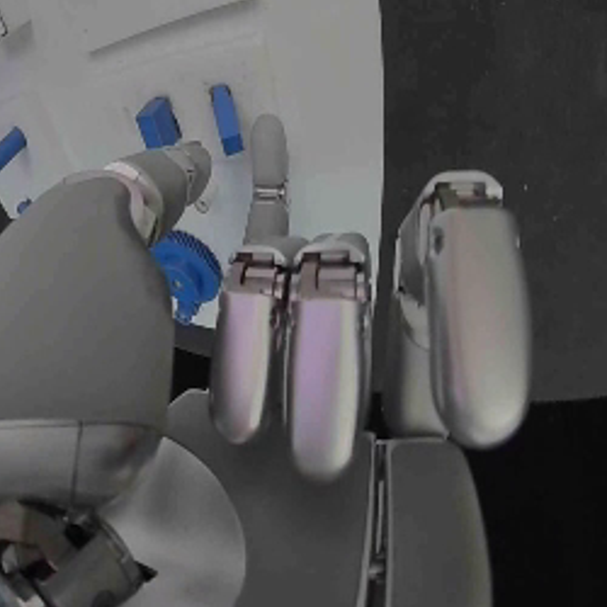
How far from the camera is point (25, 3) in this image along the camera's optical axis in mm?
113

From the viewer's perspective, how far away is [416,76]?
0.136 meters

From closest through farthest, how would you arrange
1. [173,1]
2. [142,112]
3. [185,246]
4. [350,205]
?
1. [173,1]
2. [142,112]
3. [350,205]
4. [185,246]

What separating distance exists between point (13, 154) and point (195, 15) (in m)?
0.172

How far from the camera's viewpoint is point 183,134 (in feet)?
0.519

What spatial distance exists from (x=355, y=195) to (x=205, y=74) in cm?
9.3

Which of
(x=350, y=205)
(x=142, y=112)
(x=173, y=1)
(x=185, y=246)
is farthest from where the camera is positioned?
(x=185, y=246)

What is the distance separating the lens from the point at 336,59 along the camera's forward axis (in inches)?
5.19

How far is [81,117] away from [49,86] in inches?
1.23

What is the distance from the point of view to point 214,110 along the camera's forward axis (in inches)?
5.44

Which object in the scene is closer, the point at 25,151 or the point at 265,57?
the point at 265,57

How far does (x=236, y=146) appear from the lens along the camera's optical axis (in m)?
0.143

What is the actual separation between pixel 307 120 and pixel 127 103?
3.92 inches

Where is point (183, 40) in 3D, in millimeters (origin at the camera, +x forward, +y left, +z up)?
(130, 53, 100)

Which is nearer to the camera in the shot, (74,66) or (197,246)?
(74,66)

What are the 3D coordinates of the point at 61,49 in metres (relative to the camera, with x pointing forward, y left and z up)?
(0.134, 0.138, 0.118)

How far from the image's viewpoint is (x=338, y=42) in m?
0.127

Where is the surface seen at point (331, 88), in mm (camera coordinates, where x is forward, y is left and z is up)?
(141, -16, 76)

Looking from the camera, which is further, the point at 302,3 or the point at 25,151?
the point at 25,151

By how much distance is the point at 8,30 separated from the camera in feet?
0.363

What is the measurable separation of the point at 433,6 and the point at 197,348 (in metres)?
0.325

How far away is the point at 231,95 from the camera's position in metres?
0.141
